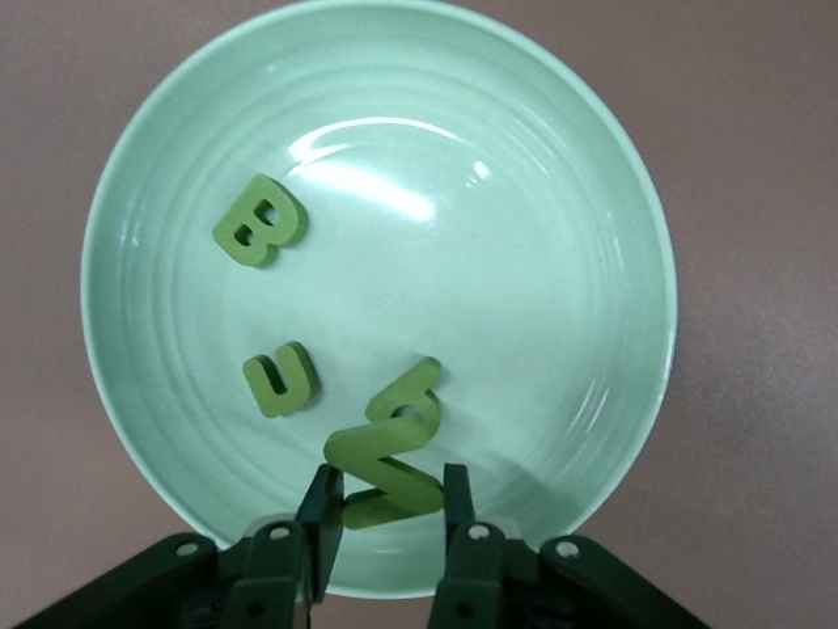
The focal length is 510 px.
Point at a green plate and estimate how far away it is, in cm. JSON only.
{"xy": [487, 236], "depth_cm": 17.9}
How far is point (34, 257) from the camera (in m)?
0.206
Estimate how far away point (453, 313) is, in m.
0.184
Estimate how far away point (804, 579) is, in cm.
18.7
